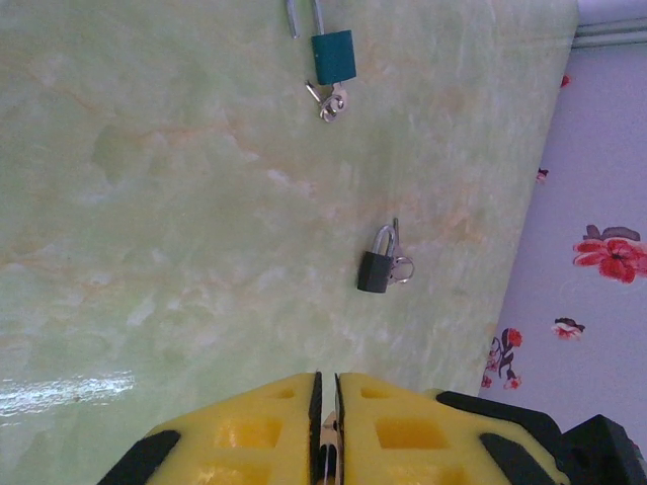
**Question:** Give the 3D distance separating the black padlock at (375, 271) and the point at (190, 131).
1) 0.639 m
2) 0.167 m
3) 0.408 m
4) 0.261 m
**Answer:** 2

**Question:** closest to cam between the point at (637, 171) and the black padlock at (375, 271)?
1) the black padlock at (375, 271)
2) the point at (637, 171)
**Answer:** 1

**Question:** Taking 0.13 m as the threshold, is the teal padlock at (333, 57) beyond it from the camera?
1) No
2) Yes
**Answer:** 2

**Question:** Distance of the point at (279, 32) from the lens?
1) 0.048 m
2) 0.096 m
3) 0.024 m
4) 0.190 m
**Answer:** 4

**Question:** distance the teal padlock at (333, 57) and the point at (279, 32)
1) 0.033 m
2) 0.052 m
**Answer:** 1

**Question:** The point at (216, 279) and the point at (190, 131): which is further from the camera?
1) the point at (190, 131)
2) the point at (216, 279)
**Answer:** 2

